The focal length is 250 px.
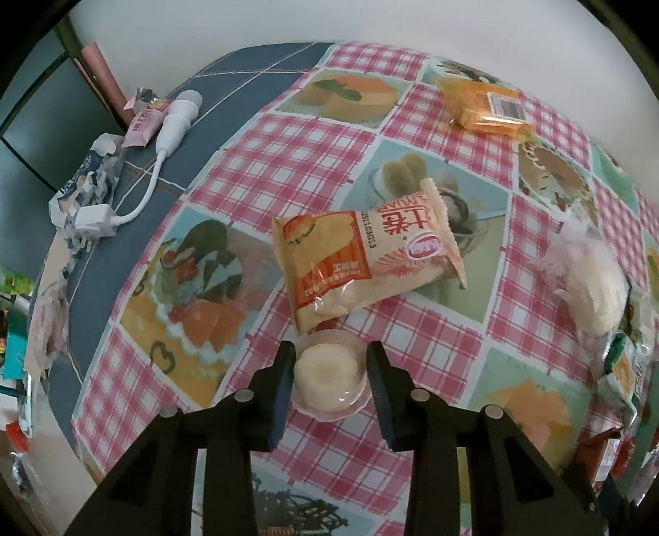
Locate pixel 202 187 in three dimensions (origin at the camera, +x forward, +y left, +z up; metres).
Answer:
(0.189, 0.109, 0.083)

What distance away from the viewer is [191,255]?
0.548 ft

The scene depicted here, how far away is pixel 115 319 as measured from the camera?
15.8 cm

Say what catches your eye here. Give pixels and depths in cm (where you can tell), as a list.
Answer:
- orange pastry bag (363, 260): 11.1 cm
- clear pudding cup (328, 375)

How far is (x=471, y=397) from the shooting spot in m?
0.116

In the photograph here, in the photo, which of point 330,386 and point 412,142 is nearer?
point 330,386

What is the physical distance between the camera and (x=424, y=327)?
0.437 feet

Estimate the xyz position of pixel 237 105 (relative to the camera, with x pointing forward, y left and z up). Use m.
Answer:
(0.235, 0.110, 0.213)

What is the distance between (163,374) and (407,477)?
0.167m

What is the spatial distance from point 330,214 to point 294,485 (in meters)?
0.150

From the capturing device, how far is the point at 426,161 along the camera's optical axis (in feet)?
0.567

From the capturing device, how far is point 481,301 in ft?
0.439

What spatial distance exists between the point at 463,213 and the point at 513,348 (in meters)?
0.097

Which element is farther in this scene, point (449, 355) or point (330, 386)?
point (449, 355)

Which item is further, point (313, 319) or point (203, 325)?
point (203, 325)

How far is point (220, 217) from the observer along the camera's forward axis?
17.5 cm

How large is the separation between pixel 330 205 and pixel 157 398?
18.2 centimetres

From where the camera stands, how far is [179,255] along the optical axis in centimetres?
16.8
